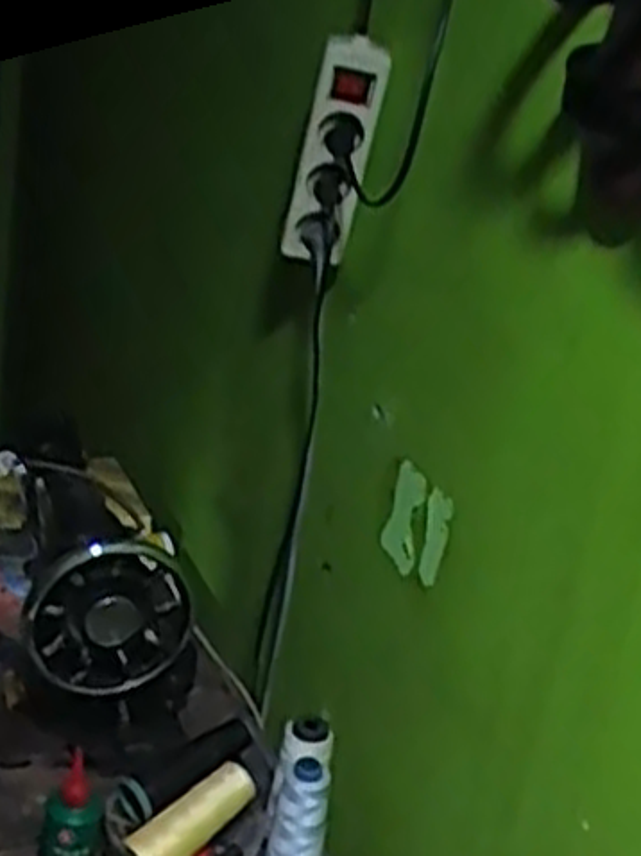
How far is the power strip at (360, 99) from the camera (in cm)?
104.1
